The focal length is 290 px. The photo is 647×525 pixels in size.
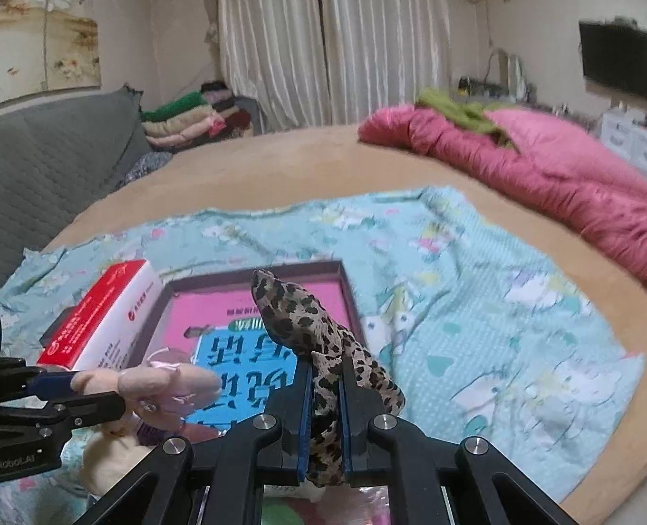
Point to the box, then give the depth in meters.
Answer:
(302, 270), 0.350 meters

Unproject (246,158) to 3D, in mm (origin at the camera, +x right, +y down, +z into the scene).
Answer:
(-299, -414, 1080)

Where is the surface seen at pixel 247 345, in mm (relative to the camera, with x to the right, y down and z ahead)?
(-76, 81, 277)

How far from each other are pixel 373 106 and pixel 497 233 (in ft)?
8.657

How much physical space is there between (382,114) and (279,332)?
1.092m

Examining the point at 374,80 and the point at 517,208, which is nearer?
the point at 517,208

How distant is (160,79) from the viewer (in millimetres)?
2063

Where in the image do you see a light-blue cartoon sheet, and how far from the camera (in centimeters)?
[476,296], 30.1 centimeters

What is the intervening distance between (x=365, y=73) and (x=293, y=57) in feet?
2.275

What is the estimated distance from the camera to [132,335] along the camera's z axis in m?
0.249

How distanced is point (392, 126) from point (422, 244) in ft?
2.300

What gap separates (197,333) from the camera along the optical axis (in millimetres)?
295

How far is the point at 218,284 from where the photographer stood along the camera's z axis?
0.348 metres

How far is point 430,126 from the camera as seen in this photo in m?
0.822

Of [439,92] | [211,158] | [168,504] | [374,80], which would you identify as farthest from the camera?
[374,80]

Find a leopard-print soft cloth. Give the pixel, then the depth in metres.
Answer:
[304, 315], 0.119 metres

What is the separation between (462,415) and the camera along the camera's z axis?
190mm

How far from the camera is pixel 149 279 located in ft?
0.988

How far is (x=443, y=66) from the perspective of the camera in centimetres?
237.2

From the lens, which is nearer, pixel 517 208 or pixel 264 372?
pixel 264 372

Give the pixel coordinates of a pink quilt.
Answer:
(571,182)
